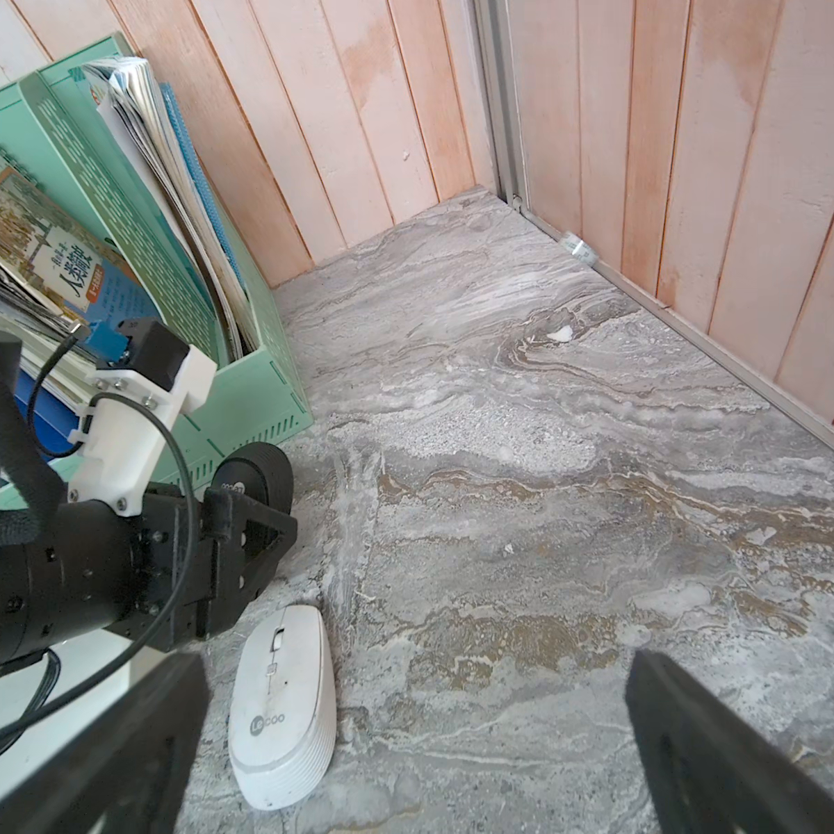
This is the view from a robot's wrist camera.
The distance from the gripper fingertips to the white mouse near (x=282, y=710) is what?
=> 0.208 metres.
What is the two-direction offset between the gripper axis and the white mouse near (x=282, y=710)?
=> Left by 0.077 metres / down by 0.166 metres.
